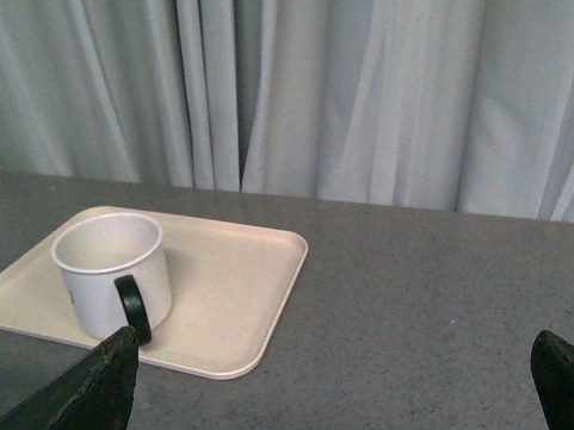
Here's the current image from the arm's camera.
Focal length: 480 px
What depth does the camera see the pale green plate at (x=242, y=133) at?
not in frame

Work out how far the plate at (x=236, y=290) is from the camera's viewpoint.
~0.495 m

Give the pixel coordinates of the mug.
(x=111, y=272)

